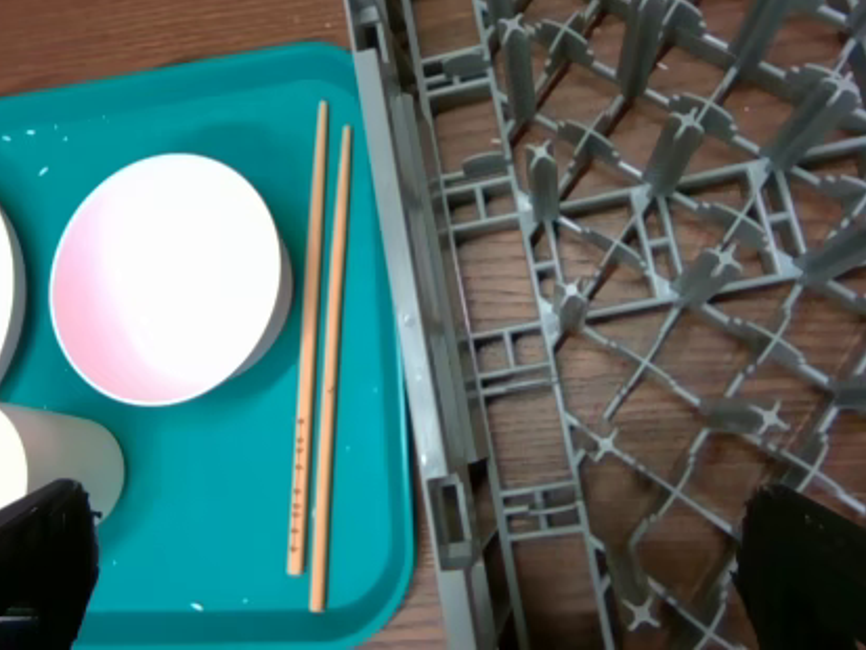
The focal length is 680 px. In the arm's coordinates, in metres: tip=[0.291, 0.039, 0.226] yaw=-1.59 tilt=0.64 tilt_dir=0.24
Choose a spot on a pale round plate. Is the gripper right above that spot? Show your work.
Pale round plate: pixel (172, 286)
Going straight down, the gripper lands at: (508, 434)
Offset right in the image: about -0.175 m
Offset up in the image: about 0.073 m
Image right, in the arm's axes = (cos(yaw), sin(yaw)) = (cos(-1.59), sin(-1.59)) = (-0.019, -1.000)
Image up, in the arm's axes = (-sin(yaw), cos(yaw)) = (1.000, -0.019)
Move = offset right * image right + offset up * image up = -0.175 * (-0.019, -1.000) + 0.073 * (1.000, -0.019) = (0.076, 0.174) m
Target = tip + move = (0.291, 0.039) + (0.076, 0.174) = (0.367, 0.213) m
Distance to move = sqrt(0.076^2 + 0.174^2) = 0.190 m
Lined up (within 0.02 m)? 0.190 >= 0.02, so no
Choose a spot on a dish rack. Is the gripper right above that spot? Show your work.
Dish rack: pixel (726, 101)
Going straight down, the gripper lands at: (508, 434)
Offset right in the image: about 0.107 m
Offset up in the image: about 0.158 m
Image right, in the arm's axes = (cos(yaw), sin(yaw)) = (cos(-1.59), sin(-1.59)) = (-0.019, -1.000)
Image up, in the arm's axes = (-sin(yaw), cos(yaw)) = (1.000, -0.019)
Move = offset right * image right + offset up * image up = 0.107 * (-0.019, -1.000) + 0.158 * (1.000, -0.019) = (0.156, -0.110) m
Target = tip + move = (0.291, 0.039) + (0.156, -0.110) = (0.447, -0.071) m
Distance to move = sqrt(0.156^2 + (-0.110)^2) = 0.191 m
Lined up (within 0.02 m)? 0.191 >= 0.02, so no
